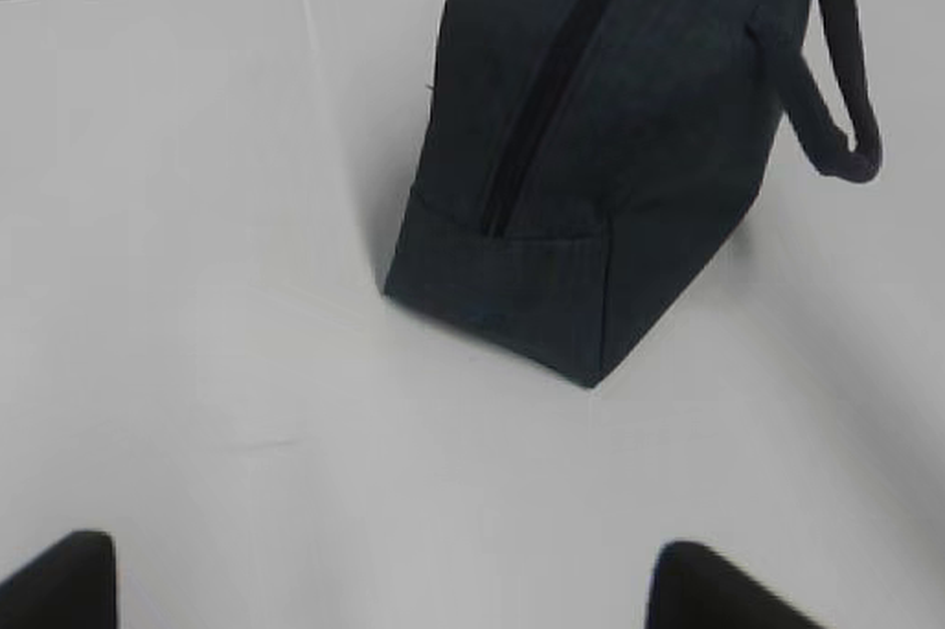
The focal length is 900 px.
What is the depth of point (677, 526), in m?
0.390
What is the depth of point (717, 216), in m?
0.399
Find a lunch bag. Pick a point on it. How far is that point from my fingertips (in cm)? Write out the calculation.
Where the fingertips would meet: at (387, 607), depth ≈ 12.0 cm
Lunch bag: at (605, 133), depth ≈ 34.9 cm
Ahead = object depth - fingertip depth = 34.9 - 12.0 = 22.9 cm
Right of the fingertips ≈ 8.9 cm
Down from the fingertips ≈ -11.5 cm
Distance = sqrt(ahead^2 + right^2 + down^2) = sqrt(22.9^2 + 8.9^2 + (-11.5)^2) = 27.1 cm
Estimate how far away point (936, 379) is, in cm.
44.0
